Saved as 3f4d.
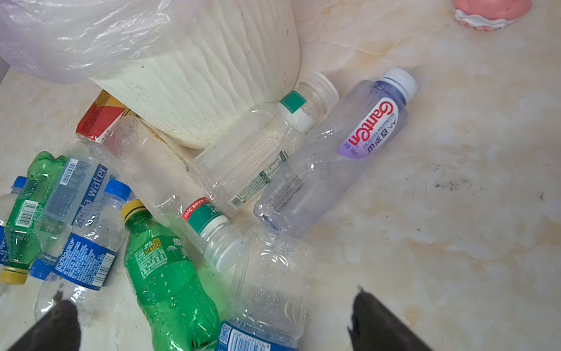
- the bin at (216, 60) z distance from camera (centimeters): 25.3
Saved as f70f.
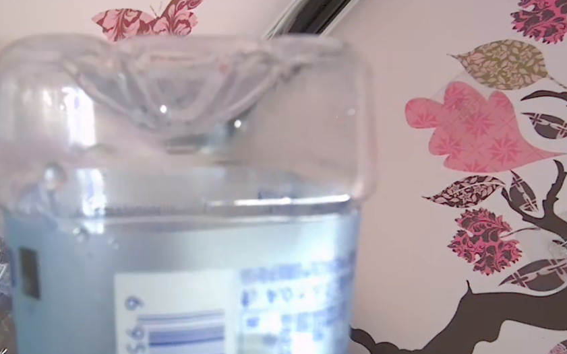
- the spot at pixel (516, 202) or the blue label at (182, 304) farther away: spot at pixel (516, 202)
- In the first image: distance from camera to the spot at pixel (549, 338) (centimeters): 26.6
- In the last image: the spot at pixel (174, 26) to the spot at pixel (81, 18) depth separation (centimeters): 13.0
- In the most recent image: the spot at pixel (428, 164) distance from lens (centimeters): 76.3
